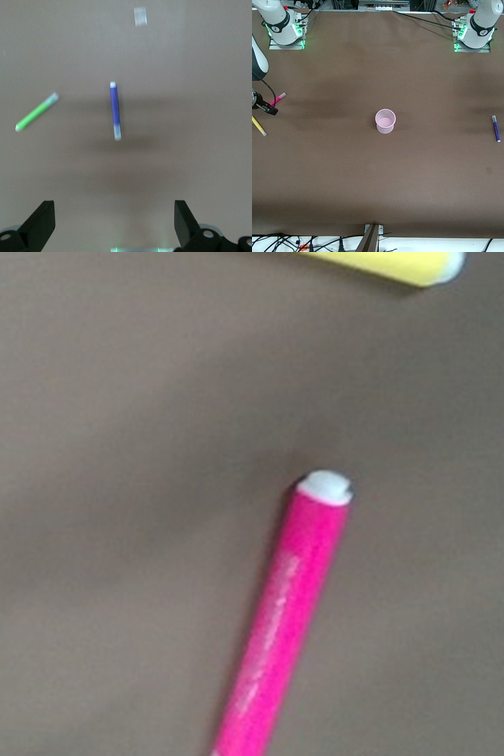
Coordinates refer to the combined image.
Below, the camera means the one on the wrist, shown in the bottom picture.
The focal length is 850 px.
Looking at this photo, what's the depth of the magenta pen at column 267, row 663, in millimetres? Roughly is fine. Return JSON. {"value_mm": 263}
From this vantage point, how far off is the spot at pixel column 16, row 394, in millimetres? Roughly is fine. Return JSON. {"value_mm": 222}
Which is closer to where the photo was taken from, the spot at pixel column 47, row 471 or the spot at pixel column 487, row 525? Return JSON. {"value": "spot at pixel column 47, row 471"}
